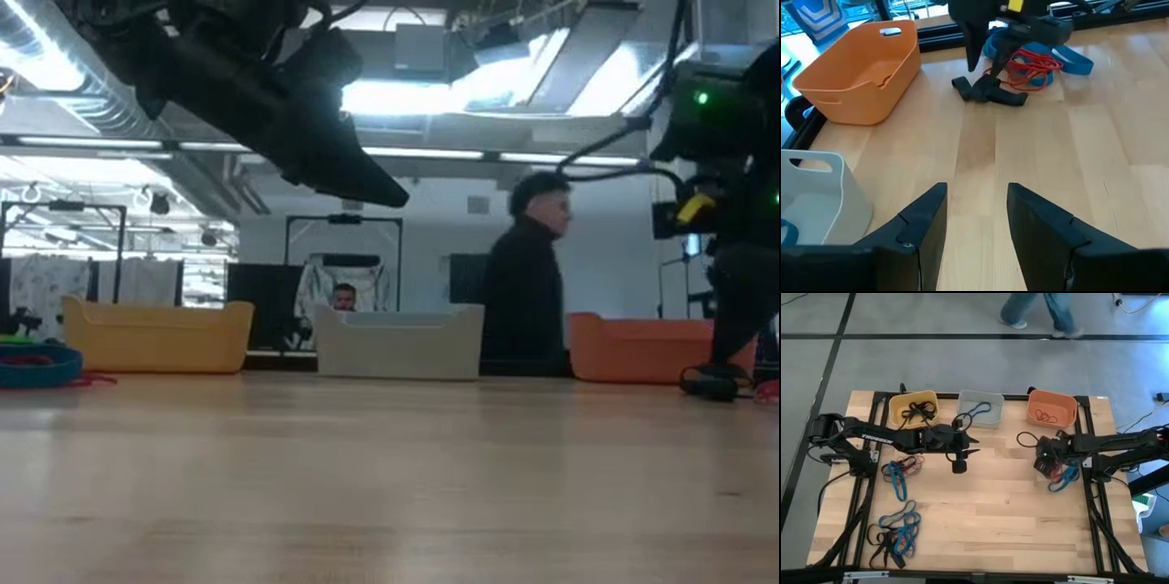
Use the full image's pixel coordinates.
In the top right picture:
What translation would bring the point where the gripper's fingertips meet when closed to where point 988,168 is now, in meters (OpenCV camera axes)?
(0.013, 0.006, 0.194)

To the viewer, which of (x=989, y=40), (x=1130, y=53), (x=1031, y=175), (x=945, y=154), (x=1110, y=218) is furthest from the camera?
(x=989, y=40)

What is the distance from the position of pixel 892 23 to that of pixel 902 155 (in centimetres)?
27.2

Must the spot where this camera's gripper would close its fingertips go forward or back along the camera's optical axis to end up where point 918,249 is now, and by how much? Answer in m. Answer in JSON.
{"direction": "back", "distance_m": 0.054}

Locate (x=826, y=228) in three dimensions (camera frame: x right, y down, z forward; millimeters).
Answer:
(-166, 93, 279)

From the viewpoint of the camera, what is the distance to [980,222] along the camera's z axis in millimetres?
260

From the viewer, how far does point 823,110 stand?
383mm

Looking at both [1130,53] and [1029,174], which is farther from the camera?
[1130,53]

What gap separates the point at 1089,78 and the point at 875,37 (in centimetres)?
38.1

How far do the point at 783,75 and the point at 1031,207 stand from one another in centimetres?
321.6

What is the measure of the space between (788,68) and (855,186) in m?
3.106

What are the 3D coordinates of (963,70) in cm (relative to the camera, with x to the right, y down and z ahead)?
(-2.1, -13.0, 45.0)

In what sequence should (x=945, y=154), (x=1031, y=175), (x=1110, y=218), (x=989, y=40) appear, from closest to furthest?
(x=1110, y=218), (x=1031, y=175), (x=945, y=154), (x=989, y=40)

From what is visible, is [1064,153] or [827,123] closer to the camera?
[1064,153]

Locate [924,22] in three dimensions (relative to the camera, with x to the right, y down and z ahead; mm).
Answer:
(-118, -285, 599)

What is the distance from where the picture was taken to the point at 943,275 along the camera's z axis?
0.757 feet

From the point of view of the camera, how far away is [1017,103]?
0.361 m

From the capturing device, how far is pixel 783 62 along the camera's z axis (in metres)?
2.692

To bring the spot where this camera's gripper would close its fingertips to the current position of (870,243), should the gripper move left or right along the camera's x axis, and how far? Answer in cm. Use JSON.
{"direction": "left", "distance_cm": 2.5}

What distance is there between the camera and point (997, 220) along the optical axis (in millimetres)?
259

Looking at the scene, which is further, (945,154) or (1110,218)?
(945,154)

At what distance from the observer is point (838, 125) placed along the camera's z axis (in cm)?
40.6

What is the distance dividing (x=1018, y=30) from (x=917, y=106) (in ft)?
0.609

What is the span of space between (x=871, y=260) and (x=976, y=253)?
0.223 m

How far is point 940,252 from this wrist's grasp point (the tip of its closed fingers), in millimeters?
31

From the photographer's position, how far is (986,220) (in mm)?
261

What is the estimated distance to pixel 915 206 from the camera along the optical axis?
0.079 meters
